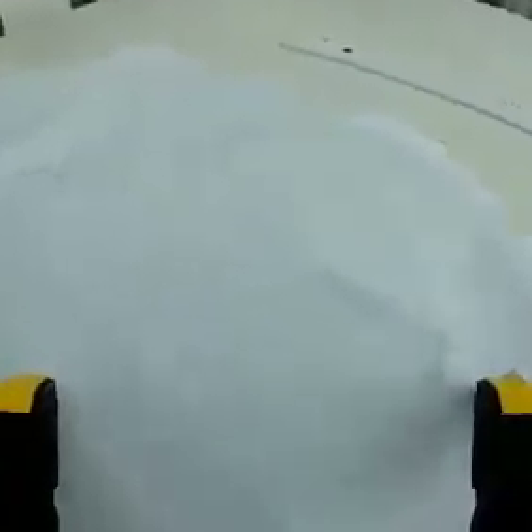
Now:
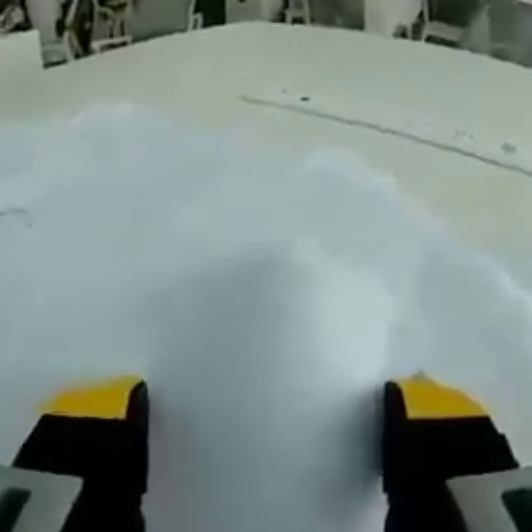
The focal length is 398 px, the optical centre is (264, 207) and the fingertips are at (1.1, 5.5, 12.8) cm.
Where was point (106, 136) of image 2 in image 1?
[136, 86]
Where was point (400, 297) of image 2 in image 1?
[447, 279]
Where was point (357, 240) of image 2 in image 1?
[403, 213]
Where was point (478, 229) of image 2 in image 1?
[524, 211]
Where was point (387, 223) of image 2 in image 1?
[434, 197]
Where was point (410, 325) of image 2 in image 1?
[456, 311]
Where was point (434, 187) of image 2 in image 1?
[481, 160]
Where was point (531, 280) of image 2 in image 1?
out of view
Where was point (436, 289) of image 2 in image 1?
[484, 272]
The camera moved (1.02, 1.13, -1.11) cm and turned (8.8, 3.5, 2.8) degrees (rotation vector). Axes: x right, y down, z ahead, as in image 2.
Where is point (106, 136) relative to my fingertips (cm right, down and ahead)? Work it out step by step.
In image 1: (136, 86)
Lens distortion: too large to triangulate
Estimated depth ≈ 31.0 cm
Right of the camera ≈ -13.2 cm
Down from the camera ≈ -5.9 cm
From the fingertips = (right, down, depth) - fingertips = (-13.2, -5.9, 31.0) - (1.1, 5.5, 12.8) = (-14.3, -11.4, 18.2) cm
Is that point where the fingertips would close? no
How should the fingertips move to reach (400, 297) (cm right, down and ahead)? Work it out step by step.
In image 1: (447, 279)
Lens distortion: noticeable, but triangulation still works here
With the camera's turn undone = (447, 279) rotated by (-8.8, -3.5, -2.8) degrees = (429, 333)
Shift in y = 333 - 297 = 36 px
Pixels from centre = 333 - 207 = 126 px
Depth = (focal length × move down - pixels from centre × move ahead) / shift = (398 × 1.13 - 126 × (-1.11)) / 36 = (449.74 - (-139.86)) / 36 = 589.6 / 36 = 16.4 cm
Right of the camera ≈ 5.9 cm
Down from the camera ≈ 3.9 cm
From the fingertips = (right, down, depth) - fingertips = (5.9, 3.9, 16.4) - (1.1, 5.5, 12.8) = (4.8, -1.6, 3.6) cm
Is that point where the fingertips would close? no
